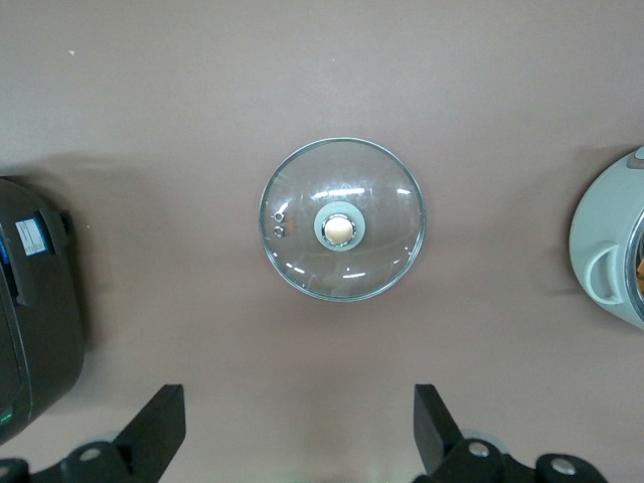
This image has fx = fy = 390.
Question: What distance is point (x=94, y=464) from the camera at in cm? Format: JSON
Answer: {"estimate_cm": 9.9}

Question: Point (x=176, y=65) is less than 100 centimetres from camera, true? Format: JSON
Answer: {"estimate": true}

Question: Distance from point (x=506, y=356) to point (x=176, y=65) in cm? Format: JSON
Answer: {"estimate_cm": 64.2}

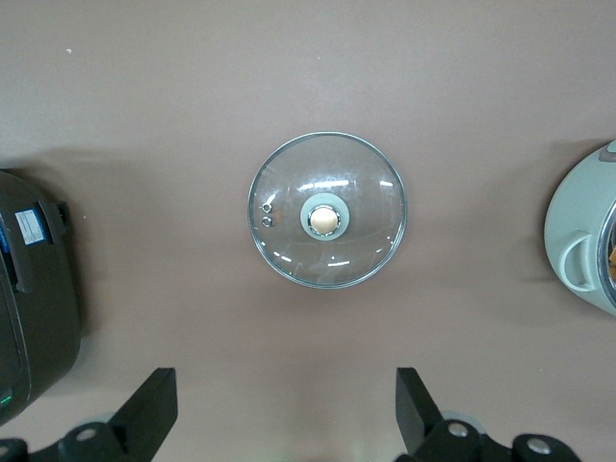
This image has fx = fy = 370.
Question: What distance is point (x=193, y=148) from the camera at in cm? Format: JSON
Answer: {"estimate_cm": 55.7}

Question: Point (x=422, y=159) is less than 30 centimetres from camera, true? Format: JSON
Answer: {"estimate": false}

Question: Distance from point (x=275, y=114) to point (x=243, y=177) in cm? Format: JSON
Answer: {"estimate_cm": 10.5}

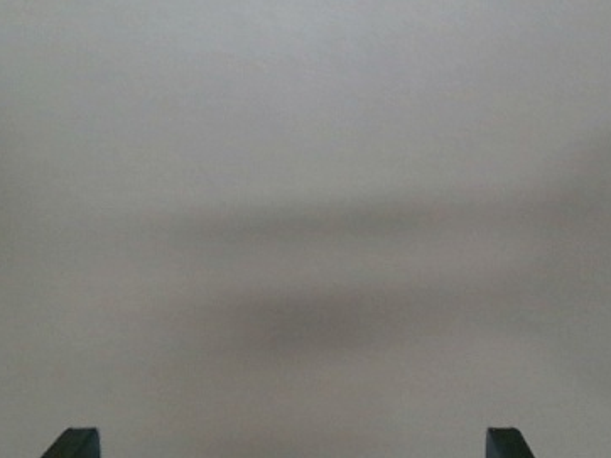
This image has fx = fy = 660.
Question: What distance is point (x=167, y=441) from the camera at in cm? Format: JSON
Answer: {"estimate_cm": 59.4}

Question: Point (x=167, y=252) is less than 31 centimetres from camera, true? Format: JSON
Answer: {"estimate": false}

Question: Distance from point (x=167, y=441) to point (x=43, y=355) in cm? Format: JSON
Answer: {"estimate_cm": 13.2}

